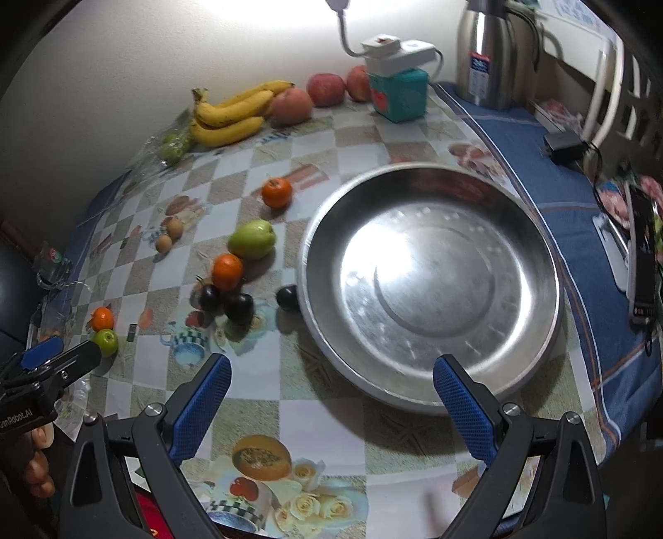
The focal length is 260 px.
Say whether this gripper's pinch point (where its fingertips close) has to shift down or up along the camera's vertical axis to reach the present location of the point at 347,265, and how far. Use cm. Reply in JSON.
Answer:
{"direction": "up", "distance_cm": 5.5}

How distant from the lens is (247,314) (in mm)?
220

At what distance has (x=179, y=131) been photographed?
1.477ft

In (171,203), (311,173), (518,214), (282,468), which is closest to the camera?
(282,468)

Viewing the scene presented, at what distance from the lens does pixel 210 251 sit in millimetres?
285

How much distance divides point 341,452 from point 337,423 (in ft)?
0.077

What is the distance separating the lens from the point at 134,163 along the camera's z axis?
0.436 m

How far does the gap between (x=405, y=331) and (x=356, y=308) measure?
0.046 metres

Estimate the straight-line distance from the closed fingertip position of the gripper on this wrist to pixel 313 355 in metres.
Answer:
0.082

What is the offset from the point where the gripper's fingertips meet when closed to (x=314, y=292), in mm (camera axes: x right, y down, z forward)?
(-14, -31, 75)

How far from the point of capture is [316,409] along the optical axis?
7.26 inches

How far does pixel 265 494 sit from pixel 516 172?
45.6 centimetres

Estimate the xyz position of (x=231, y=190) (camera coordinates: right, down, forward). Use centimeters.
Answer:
(-14.2, -13.7, 32.9)

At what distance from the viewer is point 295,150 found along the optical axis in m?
0.342

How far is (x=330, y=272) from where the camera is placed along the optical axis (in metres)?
0.227

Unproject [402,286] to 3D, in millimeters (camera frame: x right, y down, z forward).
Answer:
(64, 1, 218)

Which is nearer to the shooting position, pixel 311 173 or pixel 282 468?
pixel 282 468

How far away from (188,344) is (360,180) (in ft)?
0.806

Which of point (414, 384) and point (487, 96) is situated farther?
point (487, 96)

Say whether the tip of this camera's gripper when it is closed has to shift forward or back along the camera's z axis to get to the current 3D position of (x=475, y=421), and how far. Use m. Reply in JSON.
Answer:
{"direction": "back", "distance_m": 0.062}

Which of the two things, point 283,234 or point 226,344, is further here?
point 283,234

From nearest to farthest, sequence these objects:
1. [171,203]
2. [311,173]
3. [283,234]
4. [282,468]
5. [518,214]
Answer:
1. [282,468]
2. [518,214]
3. [283,234]
4. [311,173]
5. [171,203]

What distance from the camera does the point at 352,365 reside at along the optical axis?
0.548 ft

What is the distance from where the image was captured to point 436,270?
0.715 ft

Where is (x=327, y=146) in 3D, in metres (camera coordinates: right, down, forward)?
(-0.003, -0.201, 0.330)

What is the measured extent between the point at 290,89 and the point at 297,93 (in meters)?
0.024

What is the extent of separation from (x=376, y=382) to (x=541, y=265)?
18.5 cm
